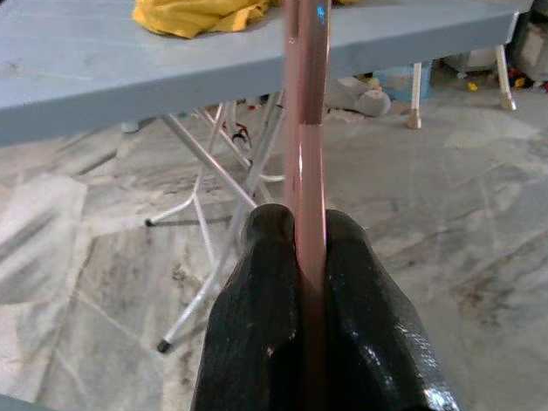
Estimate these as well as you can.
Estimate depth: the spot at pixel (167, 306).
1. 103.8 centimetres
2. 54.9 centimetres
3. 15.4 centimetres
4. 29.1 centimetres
1
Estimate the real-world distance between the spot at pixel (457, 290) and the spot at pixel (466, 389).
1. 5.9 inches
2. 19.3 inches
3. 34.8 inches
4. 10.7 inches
4
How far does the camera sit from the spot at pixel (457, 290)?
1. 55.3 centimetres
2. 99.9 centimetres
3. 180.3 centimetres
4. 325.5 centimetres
2
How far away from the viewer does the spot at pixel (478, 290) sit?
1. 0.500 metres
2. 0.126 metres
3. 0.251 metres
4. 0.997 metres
4
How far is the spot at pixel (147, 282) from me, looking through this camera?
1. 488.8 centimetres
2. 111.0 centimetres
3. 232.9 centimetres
2
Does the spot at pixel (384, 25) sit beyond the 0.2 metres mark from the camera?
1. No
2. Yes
2
